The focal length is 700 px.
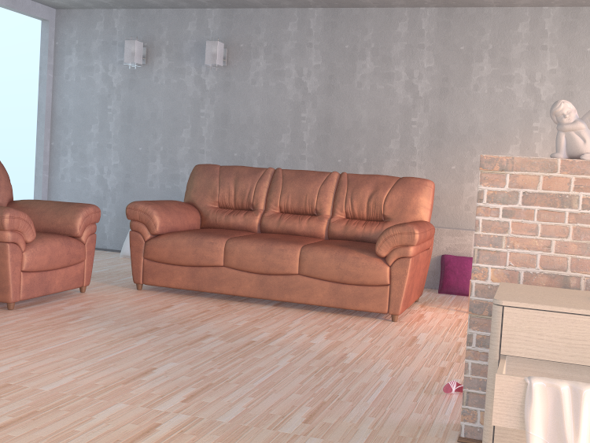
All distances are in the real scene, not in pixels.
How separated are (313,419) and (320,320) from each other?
1.79 metres

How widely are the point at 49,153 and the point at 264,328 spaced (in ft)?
14.1

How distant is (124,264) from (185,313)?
2118mm

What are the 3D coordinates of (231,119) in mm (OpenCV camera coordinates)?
(-611, -984, 6789)

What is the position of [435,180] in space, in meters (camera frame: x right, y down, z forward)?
(1.25, -0.36, 6.14)

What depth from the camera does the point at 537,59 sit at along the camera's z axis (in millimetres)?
5796

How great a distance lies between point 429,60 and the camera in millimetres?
6113

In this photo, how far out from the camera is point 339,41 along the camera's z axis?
20.9ft

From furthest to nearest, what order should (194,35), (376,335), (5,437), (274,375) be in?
(194,35) > (376,335) > (274,375) > (5,437)

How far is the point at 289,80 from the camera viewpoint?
6.57m

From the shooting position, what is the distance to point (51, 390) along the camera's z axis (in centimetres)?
291

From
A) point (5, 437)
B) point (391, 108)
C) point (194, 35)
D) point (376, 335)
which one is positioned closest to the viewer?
point (5, 437)

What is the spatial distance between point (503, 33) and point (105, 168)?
414cm

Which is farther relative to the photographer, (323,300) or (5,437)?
(323,300)

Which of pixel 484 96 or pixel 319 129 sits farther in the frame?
pixel 319 129

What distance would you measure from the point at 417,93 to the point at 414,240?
7.00ft

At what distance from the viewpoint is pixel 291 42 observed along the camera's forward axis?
6.54 m

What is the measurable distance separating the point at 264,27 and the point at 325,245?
2762 mm

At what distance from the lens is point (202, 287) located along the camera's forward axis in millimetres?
5022

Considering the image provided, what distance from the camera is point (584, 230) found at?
7.76 feet

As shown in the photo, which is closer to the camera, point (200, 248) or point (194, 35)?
point (200, 248)

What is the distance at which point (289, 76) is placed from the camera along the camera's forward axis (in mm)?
6562

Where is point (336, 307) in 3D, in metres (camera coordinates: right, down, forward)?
(0.28, 0.58, 4.69)
